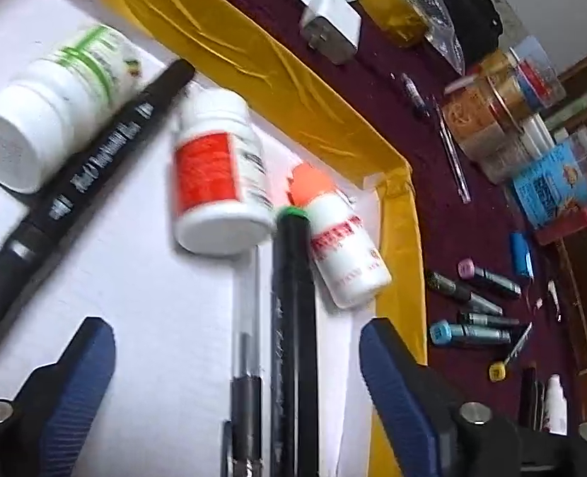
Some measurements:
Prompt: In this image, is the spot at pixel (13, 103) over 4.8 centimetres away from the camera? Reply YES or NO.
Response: YES

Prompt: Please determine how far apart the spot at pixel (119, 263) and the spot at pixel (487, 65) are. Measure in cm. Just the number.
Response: 54.6

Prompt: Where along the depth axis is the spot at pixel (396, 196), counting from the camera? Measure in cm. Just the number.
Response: 23.0

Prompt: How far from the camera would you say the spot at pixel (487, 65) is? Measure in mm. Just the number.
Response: 507

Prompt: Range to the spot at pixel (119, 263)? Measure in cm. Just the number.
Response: 12.9

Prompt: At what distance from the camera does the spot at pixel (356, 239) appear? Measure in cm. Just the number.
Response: 19.0

